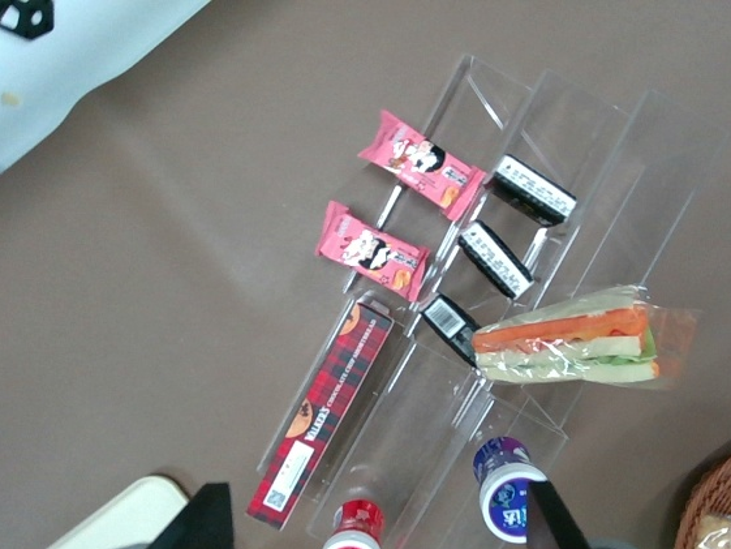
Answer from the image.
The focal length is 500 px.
Which side of the photo is the sandwich not on, left or right?
left
If this photo were mirrored left to right, would the sandwich end up on the left half?
yes
